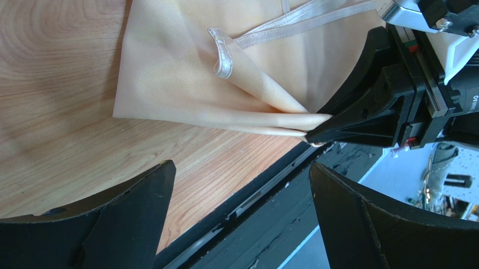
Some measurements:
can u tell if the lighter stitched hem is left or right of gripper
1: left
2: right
1: left
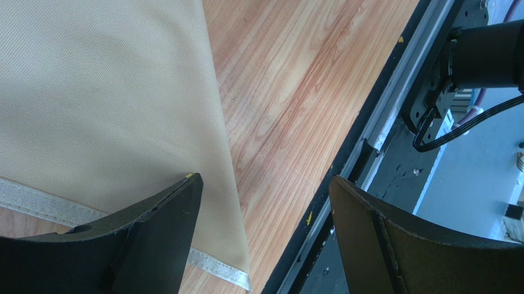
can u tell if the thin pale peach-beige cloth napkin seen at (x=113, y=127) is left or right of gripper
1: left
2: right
1: left
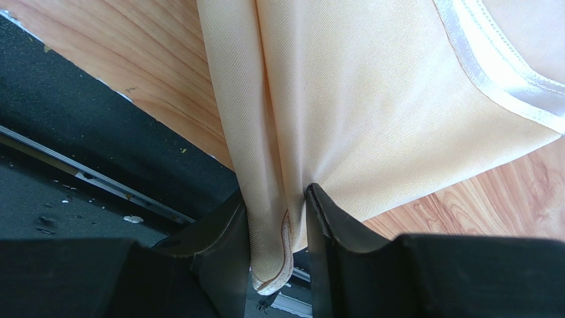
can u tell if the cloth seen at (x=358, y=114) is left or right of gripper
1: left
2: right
2: right
